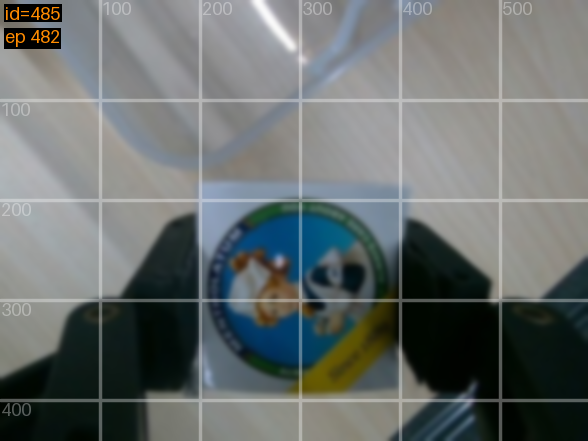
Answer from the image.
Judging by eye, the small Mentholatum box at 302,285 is 3 in from the camera.
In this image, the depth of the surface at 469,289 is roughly 3 in.
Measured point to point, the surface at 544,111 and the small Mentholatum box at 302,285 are 13 in apart.
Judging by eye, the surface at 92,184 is 10 in from the camera.
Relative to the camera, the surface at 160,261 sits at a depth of 3 in.
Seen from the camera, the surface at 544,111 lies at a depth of 13 in.
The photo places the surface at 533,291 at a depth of 14 in.
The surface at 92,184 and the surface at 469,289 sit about 10 in from each other.
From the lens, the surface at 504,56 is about 13 in away.
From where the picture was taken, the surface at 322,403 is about 12 in away.
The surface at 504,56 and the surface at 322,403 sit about 12 in from each other.
